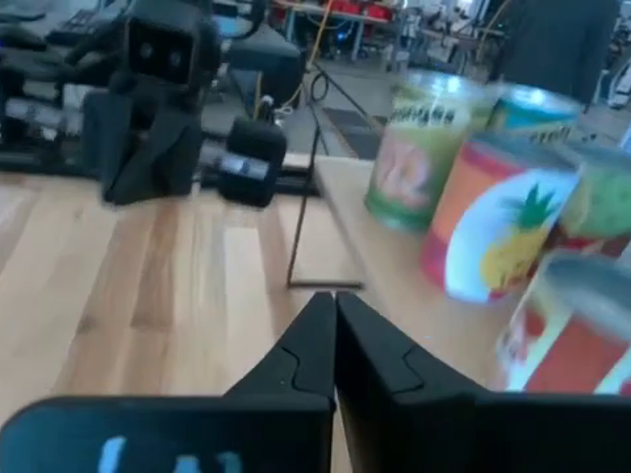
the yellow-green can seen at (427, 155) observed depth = 293 millimetres
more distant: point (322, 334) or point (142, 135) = point (142, 135)
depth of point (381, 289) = 251 millimetres
